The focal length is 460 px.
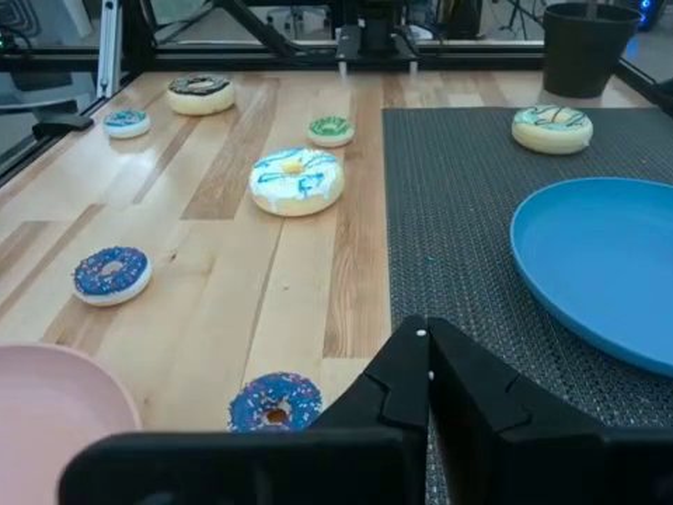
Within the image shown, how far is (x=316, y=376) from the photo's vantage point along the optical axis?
26.5 centimetres

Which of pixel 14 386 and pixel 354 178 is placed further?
pixel 354 178

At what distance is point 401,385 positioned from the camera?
7.0 centimetres

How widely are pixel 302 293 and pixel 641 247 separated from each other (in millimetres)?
259

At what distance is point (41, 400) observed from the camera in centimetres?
25.4

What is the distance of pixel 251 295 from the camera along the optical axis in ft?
1.05

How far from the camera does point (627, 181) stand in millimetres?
354

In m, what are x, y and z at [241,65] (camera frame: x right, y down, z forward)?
(-0.148, -0.296, 0.735)

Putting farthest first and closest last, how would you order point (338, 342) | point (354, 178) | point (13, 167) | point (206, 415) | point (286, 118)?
point (286, 118), point (13, 167), point (354, 178), point (338, 342), point (206, 415)

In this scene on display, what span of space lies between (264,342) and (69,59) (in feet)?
2.24

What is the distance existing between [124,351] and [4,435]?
0.220 ft

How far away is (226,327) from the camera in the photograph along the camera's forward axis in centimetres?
29.9

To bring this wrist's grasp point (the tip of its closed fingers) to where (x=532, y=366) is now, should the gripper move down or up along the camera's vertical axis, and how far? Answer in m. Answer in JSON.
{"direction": "down", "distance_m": 0.048}

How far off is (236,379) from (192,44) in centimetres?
68.0

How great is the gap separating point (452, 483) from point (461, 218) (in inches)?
12.66

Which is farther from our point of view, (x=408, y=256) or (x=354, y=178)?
(x=354, y=178)

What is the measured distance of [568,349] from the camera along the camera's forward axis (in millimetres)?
265

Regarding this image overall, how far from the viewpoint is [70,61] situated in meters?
0.74

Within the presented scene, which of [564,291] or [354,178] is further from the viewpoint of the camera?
[354,178]

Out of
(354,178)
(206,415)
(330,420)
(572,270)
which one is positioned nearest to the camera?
(330,420)

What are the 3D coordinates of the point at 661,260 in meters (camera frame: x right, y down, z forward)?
(0.240, 0.006, 0.313)

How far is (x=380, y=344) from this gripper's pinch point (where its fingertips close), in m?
0.18

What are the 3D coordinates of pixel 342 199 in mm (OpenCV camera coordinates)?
(7, -48, 414)

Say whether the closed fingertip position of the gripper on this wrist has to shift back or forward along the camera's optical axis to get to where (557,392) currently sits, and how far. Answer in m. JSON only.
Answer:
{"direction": "forward", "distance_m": 0.135}

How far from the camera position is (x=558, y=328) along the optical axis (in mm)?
278

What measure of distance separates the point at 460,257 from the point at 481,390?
11.20 inches

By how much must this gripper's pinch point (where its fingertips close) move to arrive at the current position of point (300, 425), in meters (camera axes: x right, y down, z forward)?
(-0.038, 0.066, 0.117)
